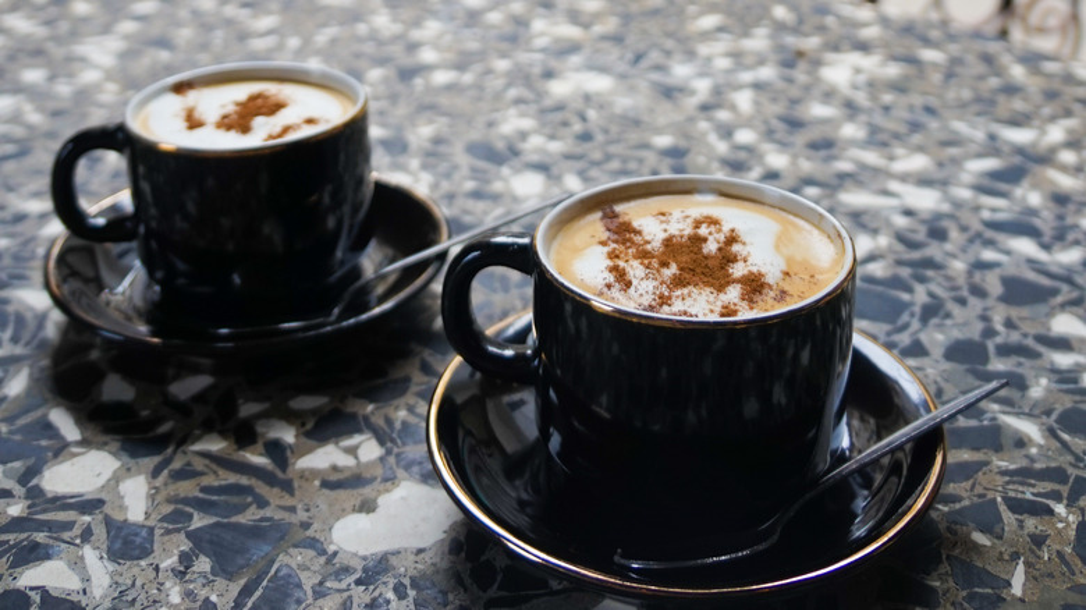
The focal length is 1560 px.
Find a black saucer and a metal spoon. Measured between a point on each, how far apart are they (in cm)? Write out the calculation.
Black saucer: at (585, 532), depth: about 41.6 cm
Metal spoon: at (823, 485), depth: about 41.8 cm
Difference in the image plane: about 6.5 cm
Depth difference = 41.8 - 41.6 = 0.2 cm
Straight-line distance = sqrt(difference in the image plane^2 + depth difference^2) = sqrt(6.5^2 + 0.2^2) = 6.5 cm
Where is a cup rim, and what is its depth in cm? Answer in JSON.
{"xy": [691, 188], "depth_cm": 46.9}
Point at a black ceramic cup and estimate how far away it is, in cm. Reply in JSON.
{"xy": [671, 373], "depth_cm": 39.2}
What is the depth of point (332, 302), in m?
0.524
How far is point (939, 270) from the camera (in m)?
0.556
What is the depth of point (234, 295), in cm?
50.9
